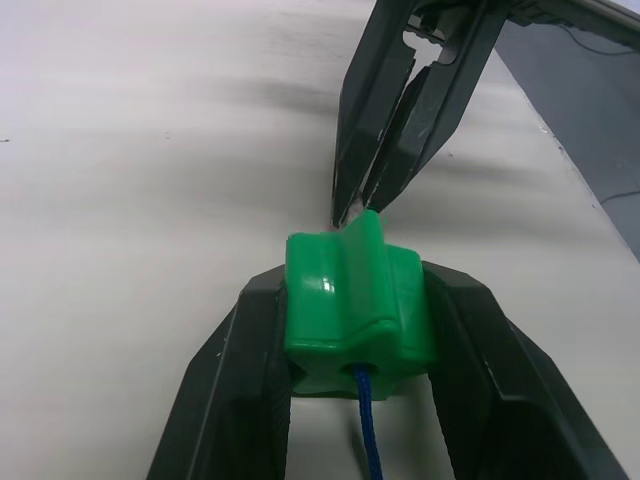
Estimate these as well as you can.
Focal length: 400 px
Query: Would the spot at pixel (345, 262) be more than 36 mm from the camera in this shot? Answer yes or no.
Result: yes
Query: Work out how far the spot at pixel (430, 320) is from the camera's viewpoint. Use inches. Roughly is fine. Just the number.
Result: 3
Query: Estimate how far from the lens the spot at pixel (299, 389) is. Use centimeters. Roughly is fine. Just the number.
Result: 8
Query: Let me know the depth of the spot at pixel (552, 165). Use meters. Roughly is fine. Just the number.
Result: 0.16
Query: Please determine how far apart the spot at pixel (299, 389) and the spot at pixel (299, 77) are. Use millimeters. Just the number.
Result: 144
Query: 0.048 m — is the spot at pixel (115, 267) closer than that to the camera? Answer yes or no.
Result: no
